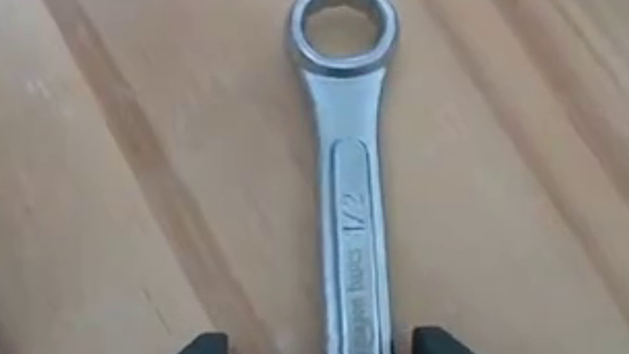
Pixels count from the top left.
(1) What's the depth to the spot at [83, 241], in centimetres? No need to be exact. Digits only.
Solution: 11
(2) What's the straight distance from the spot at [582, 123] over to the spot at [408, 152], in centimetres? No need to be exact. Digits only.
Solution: 3
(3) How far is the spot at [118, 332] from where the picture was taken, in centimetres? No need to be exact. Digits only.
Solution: 11
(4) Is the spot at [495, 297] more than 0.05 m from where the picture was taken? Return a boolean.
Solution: True
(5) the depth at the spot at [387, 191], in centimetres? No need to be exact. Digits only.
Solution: 12
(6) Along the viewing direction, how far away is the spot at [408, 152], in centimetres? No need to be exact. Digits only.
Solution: 12
